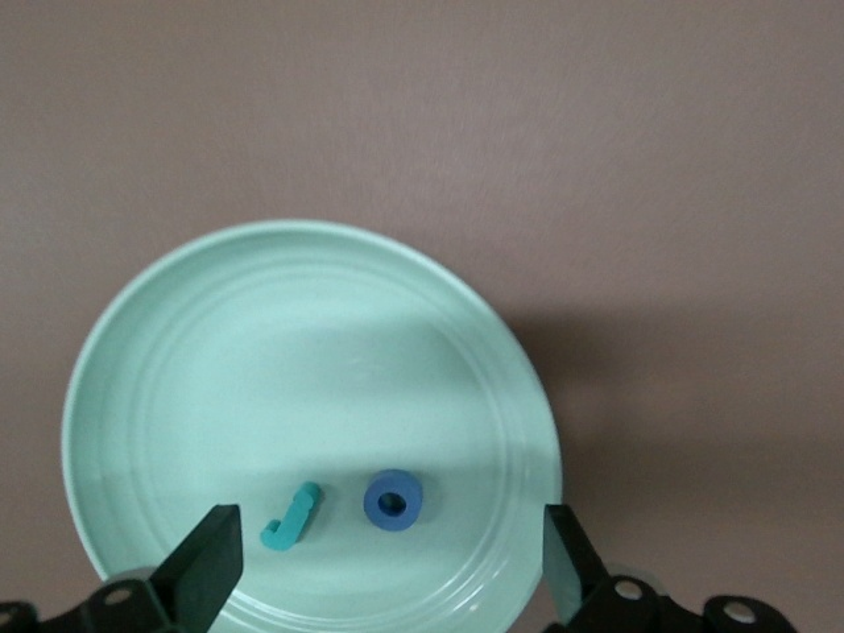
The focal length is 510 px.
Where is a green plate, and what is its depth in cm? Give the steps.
Position in the image: (199, 330)
Endpoints: (62, 427), (555, 427)
Apparent size = 555 - 62 = 493 px
Physical size ≈ 19.1 cm
Distance = focal length × physical size / apparent size = 510 × 19.1 / 493 = 19.8 cm
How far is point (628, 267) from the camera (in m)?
0.198
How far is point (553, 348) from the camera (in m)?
0.205
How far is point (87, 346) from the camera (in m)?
0.196
